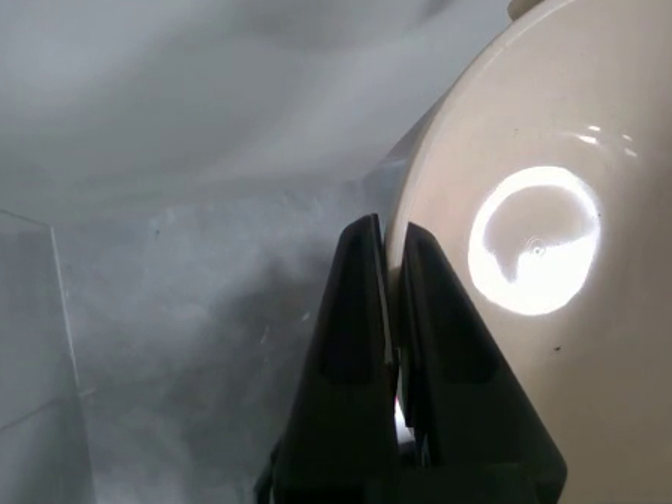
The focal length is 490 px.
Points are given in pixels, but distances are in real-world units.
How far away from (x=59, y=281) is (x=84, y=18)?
0.563 metres

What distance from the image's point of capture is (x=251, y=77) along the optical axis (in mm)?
303

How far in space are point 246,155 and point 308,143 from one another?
0.190 feet

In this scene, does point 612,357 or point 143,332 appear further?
point 143,332

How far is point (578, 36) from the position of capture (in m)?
0.127

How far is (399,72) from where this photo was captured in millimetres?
341

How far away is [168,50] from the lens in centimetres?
25.6

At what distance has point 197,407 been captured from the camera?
709mm

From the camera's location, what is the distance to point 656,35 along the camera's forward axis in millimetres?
128

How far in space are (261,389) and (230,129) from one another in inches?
17.94

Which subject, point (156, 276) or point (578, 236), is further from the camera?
point (156, 276)

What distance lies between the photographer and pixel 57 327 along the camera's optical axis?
0.661 m

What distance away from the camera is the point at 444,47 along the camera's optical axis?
1.050 feet

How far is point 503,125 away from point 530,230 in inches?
1.63

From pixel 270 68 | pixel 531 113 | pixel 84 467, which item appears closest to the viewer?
pixel 531 113

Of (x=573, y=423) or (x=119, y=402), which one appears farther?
(x=119, y=402)

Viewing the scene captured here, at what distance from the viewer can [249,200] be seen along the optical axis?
739 millimetres

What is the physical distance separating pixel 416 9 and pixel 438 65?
84mm

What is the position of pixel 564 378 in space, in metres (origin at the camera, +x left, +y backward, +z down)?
(-0.080, -0.168, 0.045)

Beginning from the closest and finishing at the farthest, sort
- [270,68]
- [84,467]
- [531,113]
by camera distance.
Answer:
[531,113], [270,68], [84,467]

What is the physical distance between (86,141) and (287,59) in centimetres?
16.0

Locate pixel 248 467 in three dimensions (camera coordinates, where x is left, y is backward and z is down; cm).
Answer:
(13.1, -72.7, 32.2)

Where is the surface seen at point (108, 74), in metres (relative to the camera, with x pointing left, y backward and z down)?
(0.122, -0.266, -0.095)
